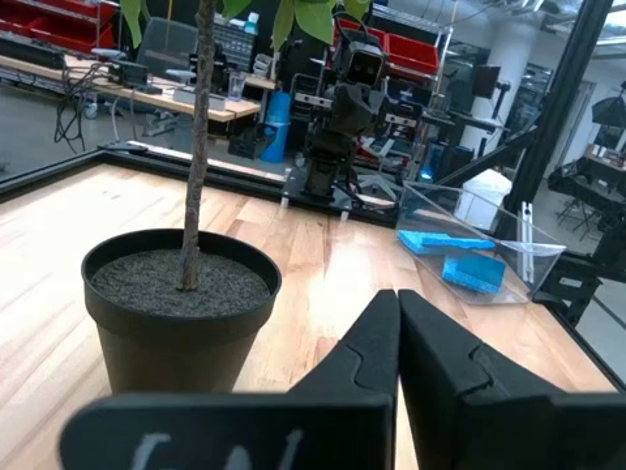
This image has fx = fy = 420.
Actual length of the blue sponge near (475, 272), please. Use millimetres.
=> Best guess, 84 mm.
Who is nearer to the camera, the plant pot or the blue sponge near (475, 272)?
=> The plant pot sits closer.
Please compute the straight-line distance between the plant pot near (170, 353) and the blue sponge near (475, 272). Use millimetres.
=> Approximately 459 mm.
